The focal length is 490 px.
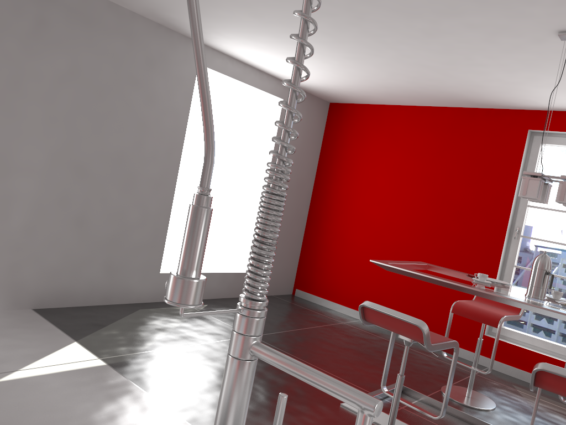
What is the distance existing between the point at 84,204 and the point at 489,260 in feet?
12.9

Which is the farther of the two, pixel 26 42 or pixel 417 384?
pixel 417 384

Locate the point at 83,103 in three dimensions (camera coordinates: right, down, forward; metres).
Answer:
(-1.64, -0.89, 4.02)

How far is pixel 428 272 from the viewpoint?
3.17m

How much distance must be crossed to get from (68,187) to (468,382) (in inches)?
150

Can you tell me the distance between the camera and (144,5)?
3981mm

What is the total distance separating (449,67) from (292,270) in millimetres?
3384

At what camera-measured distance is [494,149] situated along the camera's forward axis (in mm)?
5064

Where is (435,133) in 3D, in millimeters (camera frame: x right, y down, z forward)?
(1708, -883, 5497)

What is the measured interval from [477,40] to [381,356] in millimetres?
2828

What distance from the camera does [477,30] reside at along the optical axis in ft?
10.5

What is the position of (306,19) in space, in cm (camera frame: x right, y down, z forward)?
(3, -24, 61)

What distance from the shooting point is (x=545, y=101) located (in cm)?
449

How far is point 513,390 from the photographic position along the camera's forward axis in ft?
14.2

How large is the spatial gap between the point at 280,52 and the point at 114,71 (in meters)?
1.50

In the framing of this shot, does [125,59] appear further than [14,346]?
Yes

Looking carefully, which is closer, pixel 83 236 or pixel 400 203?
pixel 83 236

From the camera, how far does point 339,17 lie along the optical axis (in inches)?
135

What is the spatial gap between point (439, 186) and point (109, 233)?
3471 millimetres

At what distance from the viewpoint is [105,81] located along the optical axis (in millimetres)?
4131

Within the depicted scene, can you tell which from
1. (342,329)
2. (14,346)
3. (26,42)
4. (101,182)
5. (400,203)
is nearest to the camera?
(14,346)

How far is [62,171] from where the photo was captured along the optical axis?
3992 millimetres

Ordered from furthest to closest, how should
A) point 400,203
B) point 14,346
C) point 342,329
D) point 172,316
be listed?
point 400,203 > point 342,329 > point 172,316 > point 14,346
